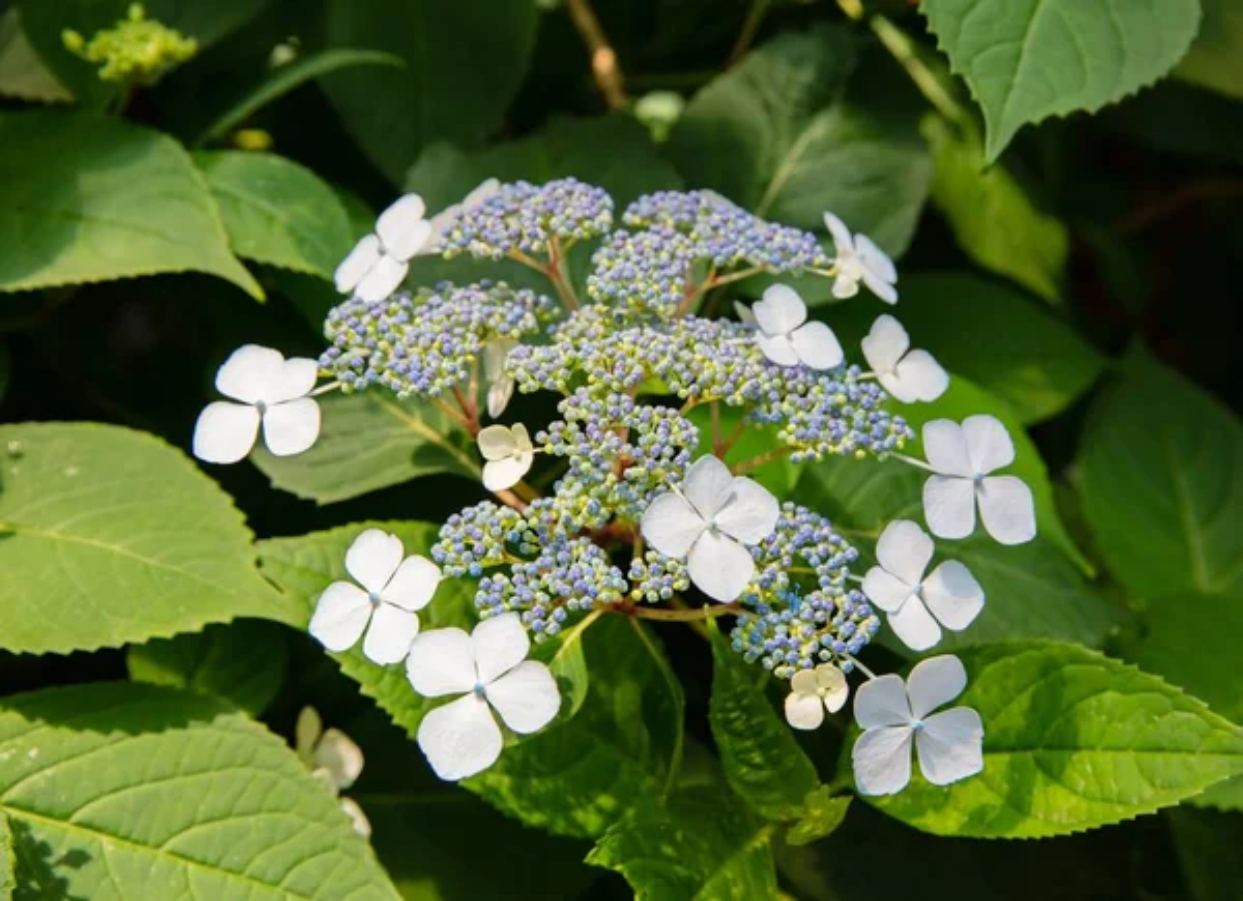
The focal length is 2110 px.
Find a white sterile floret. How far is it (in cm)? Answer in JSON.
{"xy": [479, 690], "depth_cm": 33.9}
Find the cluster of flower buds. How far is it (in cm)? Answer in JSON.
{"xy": [643, 464], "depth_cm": 34.9}
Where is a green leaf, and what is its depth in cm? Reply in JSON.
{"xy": [999, 568], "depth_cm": 41.5}
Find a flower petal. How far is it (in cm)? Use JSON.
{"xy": [460, 738], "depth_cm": 33.8}
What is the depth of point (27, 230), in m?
0.425
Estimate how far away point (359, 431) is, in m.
0.430
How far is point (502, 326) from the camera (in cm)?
37.7
